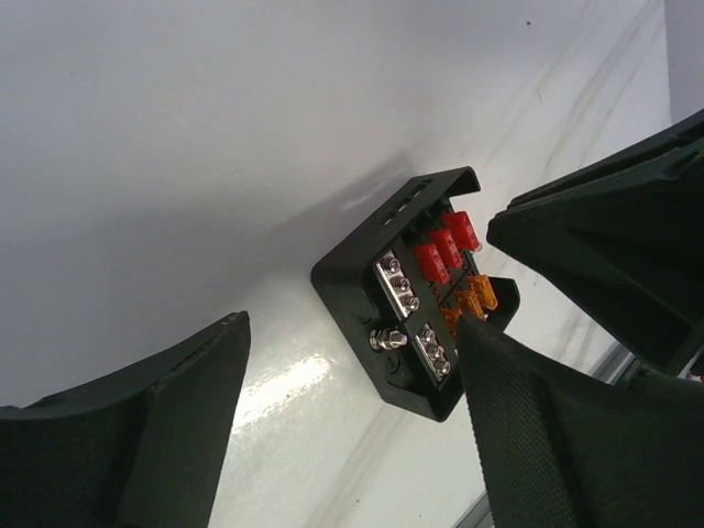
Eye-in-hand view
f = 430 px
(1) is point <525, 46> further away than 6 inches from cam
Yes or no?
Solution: Yes
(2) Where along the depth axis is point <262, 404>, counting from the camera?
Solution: Approx. 169 millimeters
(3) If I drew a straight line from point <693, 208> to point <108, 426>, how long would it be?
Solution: Approx. 142 millimeters
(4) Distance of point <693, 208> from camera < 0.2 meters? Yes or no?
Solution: Yes
